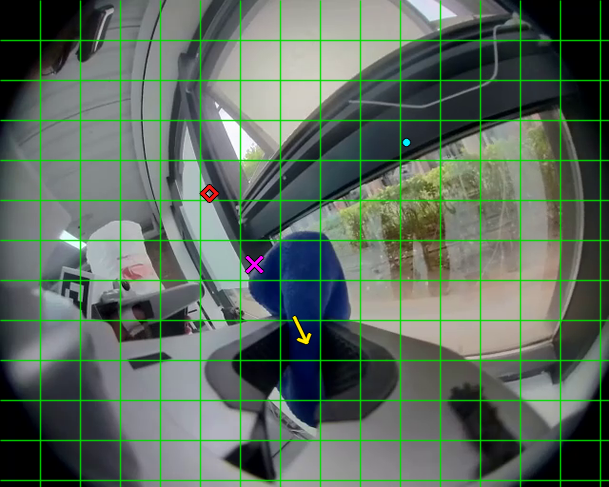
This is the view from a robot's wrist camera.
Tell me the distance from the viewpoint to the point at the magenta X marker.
18.9 inches
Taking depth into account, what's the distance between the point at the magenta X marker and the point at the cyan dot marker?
19.8 inches
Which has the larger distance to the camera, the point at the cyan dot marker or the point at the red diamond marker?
the point at the red diamond marker
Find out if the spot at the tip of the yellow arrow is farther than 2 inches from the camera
yes
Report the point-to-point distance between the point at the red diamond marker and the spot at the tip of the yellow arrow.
23.2 inches
